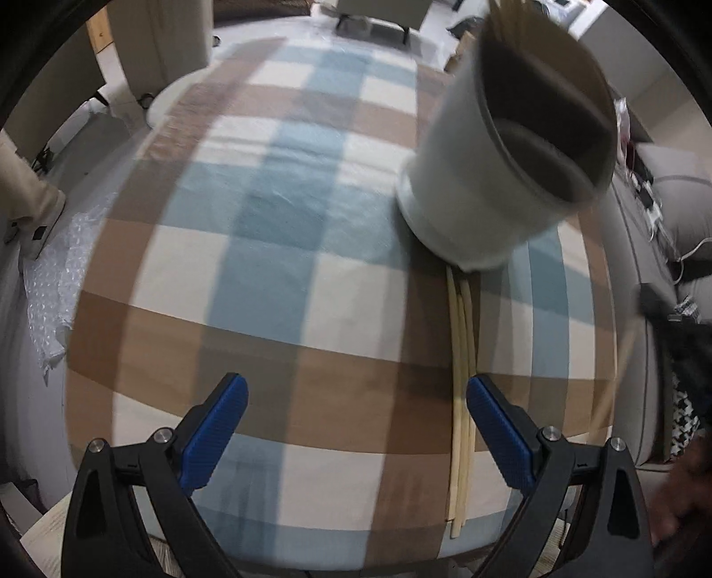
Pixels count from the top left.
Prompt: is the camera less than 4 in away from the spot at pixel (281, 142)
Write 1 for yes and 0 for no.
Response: 0

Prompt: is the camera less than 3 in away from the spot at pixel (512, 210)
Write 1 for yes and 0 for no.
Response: 0

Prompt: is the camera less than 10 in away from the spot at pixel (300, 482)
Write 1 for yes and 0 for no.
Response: 1

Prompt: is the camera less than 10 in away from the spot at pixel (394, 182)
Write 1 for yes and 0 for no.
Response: 1

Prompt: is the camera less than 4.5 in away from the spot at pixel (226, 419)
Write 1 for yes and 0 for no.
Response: 1

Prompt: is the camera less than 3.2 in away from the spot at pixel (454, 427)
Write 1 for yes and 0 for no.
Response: 0

